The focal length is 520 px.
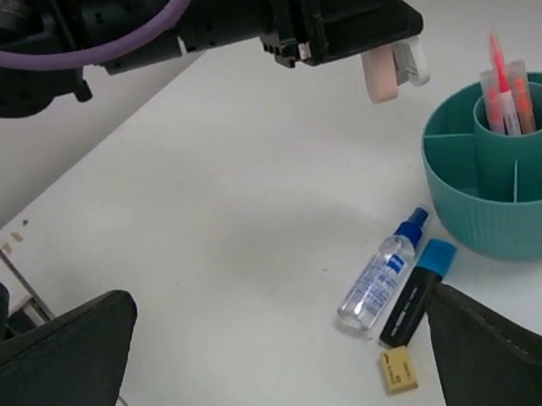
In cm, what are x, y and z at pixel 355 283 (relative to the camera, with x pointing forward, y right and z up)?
(44.7, 7.5, -7.1)

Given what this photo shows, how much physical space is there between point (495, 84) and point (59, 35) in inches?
11.95

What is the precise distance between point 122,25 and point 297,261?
11.38 inches

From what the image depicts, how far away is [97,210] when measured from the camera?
27.04 inches

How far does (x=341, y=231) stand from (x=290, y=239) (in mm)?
54

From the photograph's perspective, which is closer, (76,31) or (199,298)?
(76,31)

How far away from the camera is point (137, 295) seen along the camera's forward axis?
56.3 cm

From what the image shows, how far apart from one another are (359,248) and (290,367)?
0.132m

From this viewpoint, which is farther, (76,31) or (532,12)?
(532,12)

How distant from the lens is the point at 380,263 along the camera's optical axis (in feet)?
1.457

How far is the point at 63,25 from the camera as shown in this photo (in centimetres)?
28.8

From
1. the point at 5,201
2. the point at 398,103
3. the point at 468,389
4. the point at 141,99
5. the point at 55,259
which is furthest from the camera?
the point at 141,99

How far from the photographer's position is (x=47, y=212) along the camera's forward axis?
2.381 ft

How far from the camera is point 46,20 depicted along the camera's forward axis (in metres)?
0.287

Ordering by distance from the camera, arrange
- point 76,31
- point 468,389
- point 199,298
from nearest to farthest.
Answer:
point 468,389
point 76,31
point 199,298

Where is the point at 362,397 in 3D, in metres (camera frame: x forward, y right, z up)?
(0.400, 0.073, -0.155)

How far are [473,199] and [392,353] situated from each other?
0.450 ft

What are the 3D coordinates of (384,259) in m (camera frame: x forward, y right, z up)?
(0.445, 0.099, -0.049)

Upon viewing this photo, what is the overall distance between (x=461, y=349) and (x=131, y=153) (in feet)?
2.232

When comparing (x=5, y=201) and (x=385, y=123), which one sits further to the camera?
(x=5, y=201)

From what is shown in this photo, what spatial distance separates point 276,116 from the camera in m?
0.676

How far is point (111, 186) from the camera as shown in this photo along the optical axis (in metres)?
0.709

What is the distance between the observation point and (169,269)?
0.570 metres
